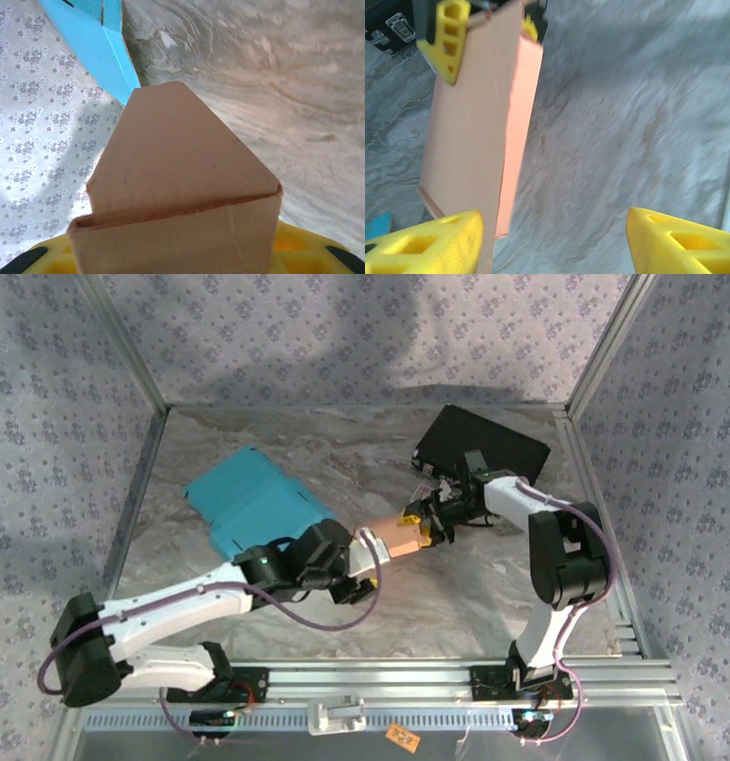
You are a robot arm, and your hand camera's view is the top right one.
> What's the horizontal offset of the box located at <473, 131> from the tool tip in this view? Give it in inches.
Just about 2.1 inches to the left.
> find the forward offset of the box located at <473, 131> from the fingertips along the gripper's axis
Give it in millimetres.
Still 70 millimetres.
